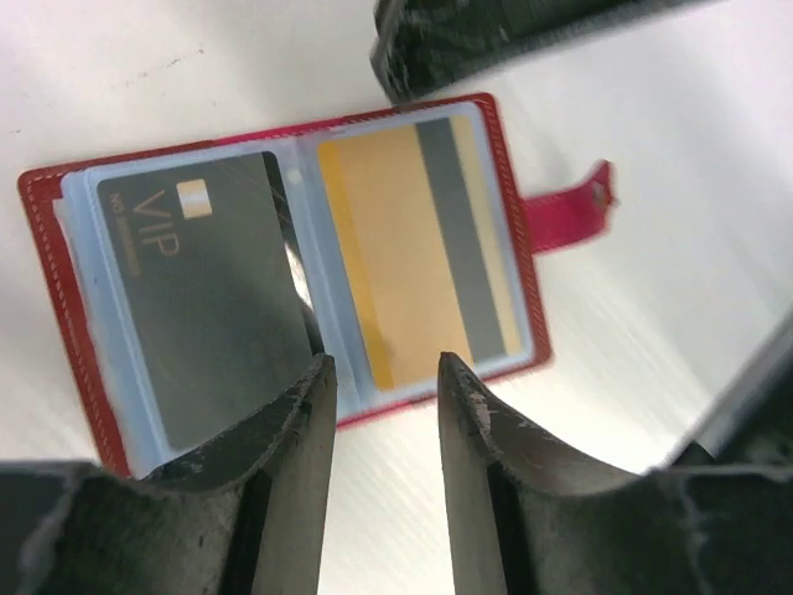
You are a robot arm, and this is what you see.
Input: Going sideways from the left border of the picture to the grey credit card at 200,223, would the path cross the gold credit card at 408,192's horizontal position?
Output: no
Input: Sweeping your gaze from the left side of the picture, which of the gold credit card at 408,192 or the grey credit card at 200,223 would you notice earlier?
Output: the grey credit card
Input: For the part of the red card holder at 553,220 to be kept by the crop, which half of the frame should be trimmed off, right or left?
Output: left
Input: To spot the red card holder at 553,220 near the end of an edge-to-edge sweep of the photo, should the sweep begin at the left or right edge?
Output: left
